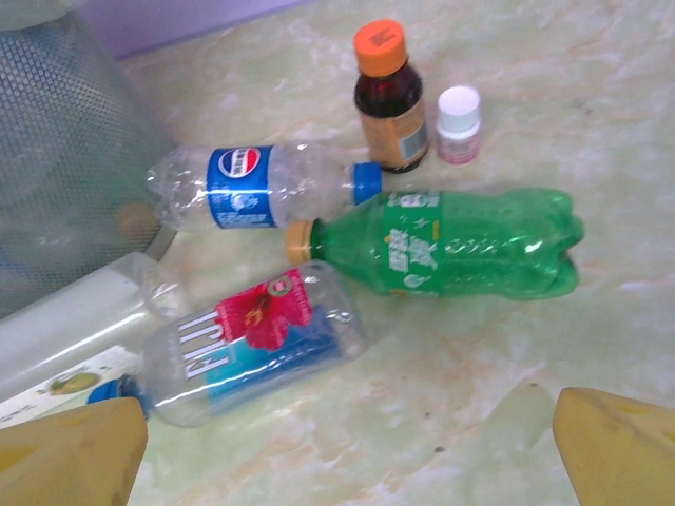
Sorting the Pepsi bottle at 253,188 and the tiny white-capped vial at 459,124 by pixel x in ascending order, which comes first, the tiny white-capped vial at 459,124 or the Pepsi bottle at 253,188?
Answer: the Pepsi bottle
If you trim the photo inward from its right edge, which gets cut off first, the Pepsi bottle at 253,188 or the tiny white-capped vial at 459,124?
Answer: the tiny white-capped vial
Numbering the items starting from the image's left edge, which gets number 1, the Fiji bottle at 253,343 or the brown orange-capped vial at 388,100?
Answer: the Fiji bottle
Which side should I shove the green bottle at 454,242 from, left or right, so it slides out of the frame across the more distant side edge?
Answer: right
To widen the gap between the Fiji bottle at 253,343 and the green bottle at 454,242 by nudging only the green bottle at 454,242, which side of the green bottle at 454,242 do you touch, left or right, in the camera's view?
Answer: left
